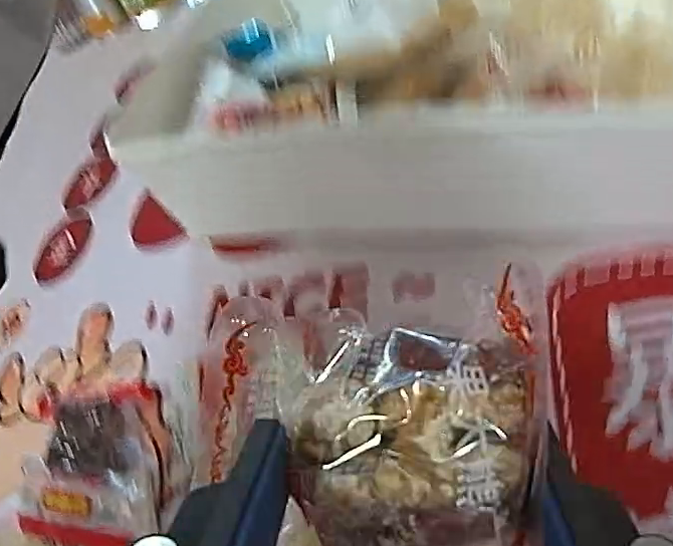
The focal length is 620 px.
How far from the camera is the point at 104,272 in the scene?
1.286 ft

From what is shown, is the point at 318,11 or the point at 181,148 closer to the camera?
the point at 181,148

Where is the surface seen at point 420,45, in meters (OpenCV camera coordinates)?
(0.043, -0.121, 0.309)

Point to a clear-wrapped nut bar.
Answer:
(415, 438)

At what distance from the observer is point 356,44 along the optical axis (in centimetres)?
31.2

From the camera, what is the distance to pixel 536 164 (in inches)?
9.63

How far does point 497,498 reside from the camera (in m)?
0.103

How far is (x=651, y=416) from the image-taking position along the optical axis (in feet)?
0.732

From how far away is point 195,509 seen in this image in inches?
3.61

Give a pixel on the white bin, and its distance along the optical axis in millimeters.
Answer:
[440,177], 268 millimeters

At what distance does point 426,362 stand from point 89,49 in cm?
68.2

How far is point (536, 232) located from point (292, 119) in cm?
14.8

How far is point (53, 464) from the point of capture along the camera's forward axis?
0.283m

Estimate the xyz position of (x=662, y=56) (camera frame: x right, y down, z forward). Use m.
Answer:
(0.169, -0.115, 0.276)

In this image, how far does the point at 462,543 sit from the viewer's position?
105 millimetres

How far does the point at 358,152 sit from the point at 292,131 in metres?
0.030

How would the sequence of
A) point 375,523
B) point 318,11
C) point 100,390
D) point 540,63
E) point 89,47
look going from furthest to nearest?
point 89,47
point 318,11
point 100,390
point 540,63
point 375,523

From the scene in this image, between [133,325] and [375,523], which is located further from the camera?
[133,325]

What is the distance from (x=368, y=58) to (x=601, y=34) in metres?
0.146
